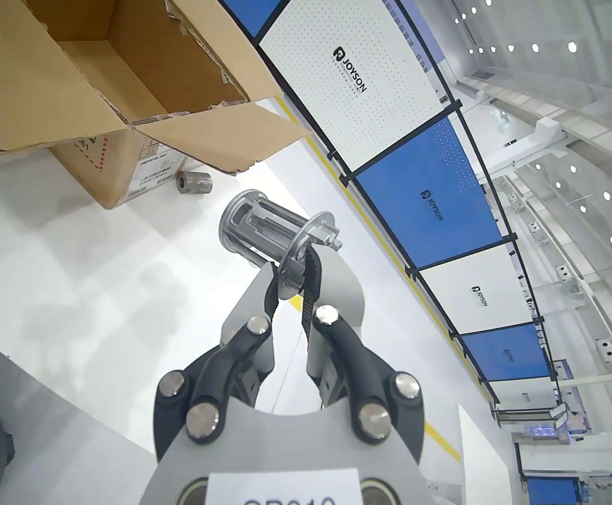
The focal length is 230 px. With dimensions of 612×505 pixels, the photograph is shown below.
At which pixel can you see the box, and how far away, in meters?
[204, 138], 0.249 meters

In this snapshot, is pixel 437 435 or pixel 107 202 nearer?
pixel 107 202

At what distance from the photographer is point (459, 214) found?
2.321m

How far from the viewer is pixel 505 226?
7.315ft

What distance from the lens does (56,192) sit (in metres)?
0.284

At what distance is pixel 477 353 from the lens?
344.4cm

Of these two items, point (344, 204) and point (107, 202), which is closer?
point (107, 202)

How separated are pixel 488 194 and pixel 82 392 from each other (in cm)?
290.0

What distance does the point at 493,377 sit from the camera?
143.62 inches

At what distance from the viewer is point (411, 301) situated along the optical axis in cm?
263.7

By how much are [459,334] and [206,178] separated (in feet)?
13.357

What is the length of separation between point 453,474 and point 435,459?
447 mm

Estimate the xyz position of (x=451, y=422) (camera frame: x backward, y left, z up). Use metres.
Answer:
(-2.333, -1.597, -1.747)

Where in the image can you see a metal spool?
(259, 229)

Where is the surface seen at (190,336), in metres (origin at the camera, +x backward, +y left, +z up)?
(-0.341, 0.159, -0.120)

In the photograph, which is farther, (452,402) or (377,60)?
(452,402)

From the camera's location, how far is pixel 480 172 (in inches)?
80.41

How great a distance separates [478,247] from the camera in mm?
2471

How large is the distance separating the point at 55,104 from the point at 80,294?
0.208m
